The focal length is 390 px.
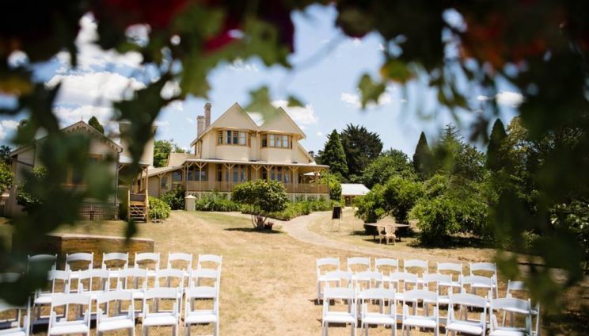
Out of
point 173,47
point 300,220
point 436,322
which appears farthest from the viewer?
point 300,220

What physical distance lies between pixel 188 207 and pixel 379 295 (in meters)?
27.0

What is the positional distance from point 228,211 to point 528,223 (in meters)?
32.8

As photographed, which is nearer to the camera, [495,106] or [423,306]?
[495,106]

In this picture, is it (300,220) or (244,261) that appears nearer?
(244,261)

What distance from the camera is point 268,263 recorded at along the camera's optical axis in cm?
1315

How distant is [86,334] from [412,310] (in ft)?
21.3

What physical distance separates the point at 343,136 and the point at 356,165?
6.19 meters

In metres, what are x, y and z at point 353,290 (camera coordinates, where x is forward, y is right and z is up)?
(6.95, 1.05, -2.18)

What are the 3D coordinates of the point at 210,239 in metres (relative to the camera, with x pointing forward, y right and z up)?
(17.64, -3.77, -3.24)

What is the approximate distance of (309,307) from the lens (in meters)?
8.79

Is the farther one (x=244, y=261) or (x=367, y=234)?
(x=367, y=234)

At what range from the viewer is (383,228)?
19.8m

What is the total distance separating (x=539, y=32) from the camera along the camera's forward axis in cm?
54

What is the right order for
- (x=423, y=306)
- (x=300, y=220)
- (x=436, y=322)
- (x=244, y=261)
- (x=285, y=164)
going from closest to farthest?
(x=436, y=322) → (x=423, y=306) → (x=244, y=261) → (x=300, y=220) → (x=285, y=164)

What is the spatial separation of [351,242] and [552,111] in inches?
710

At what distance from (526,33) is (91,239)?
12689mm

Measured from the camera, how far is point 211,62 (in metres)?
0.60

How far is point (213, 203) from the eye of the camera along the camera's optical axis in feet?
107

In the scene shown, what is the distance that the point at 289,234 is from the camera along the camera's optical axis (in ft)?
68.3

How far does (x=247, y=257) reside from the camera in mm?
14117

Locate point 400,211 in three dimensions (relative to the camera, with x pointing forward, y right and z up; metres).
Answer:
(21.42, 5.80, -2.37)

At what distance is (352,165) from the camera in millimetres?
68750
